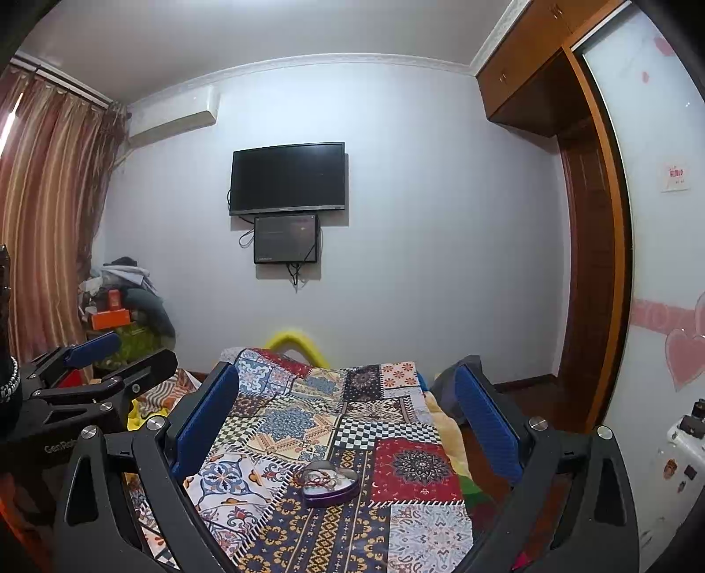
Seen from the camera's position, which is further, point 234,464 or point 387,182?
point 387,182

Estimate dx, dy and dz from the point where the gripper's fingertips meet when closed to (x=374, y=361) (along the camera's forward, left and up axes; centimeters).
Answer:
(156.9, -19.7, -41.0)

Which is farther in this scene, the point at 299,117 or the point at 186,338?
the point at 186,338

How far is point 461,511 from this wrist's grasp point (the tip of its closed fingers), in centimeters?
39.2

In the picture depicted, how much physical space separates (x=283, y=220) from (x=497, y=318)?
153.3 cm

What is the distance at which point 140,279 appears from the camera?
151.1 centimetres

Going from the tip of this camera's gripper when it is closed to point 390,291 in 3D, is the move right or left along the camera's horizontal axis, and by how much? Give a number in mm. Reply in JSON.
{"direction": "right", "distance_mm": 284}

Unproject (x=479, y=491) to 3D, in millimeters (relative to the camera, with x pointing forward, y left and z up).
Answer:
(330, -234, -345)

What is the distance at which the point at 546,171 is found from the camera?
4.991 ft

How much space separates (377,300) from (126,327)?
163.2cm

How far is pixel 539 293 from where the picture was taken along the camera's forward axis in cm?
163.0

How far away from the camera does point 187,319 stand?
1691 mm

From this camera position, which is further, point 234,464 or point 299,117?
point 299,117

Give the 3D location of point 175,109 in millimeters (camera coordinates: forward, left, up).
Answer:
(1397, 1251, 1348)

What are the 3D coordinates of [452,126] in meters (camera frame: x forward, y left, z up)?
(1.517, -0.750, 1.136)

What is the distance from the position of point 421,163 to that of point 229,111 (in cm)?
140.7

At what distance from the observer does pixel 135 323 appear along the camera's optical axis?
1394mm

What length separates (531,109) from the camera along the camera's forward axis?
3.869 ft

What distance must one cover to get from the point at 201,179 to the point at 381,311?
151.3cm

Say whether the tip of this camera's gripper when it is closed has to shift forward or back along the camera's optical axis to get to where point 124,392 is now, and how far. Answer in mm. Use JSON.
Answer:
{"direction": "back", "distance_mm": 31}

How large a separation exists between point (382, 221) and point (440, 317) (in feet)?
2.322

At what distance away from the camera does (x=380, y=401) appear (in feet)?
2.768

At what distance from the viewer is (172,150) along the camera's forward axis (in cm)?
156.5

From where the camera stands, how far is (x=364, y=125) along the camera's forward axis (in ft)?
5.041

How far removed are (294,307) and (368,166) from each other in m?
0.992
